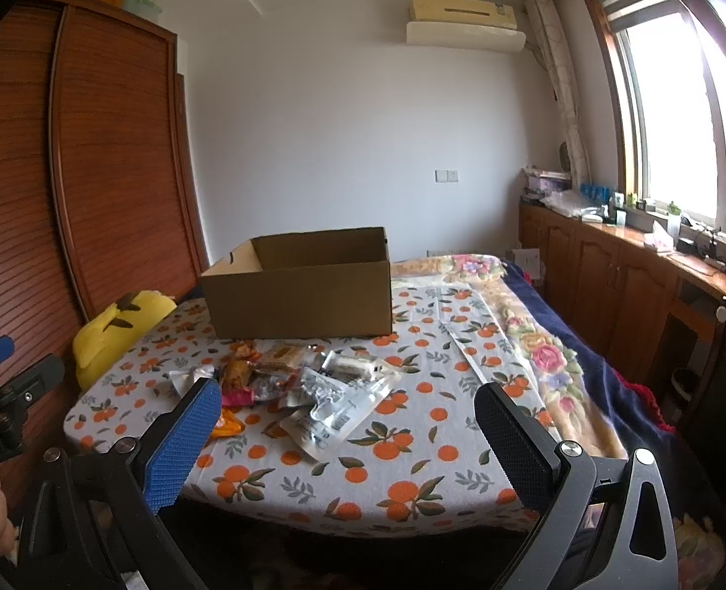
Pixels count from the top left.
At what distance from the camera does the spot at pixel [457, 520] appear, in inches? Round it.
8
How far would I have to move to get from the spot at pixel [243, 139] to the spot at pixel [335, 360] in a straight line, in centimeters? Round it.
219
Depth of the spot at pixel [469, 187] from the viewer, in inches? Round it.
81
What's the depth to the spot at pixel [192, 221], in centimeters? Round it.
126
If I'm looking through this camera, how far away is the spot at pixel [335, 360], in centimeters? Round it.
37
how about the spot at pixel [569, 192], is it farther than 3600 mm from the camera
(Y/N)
N.
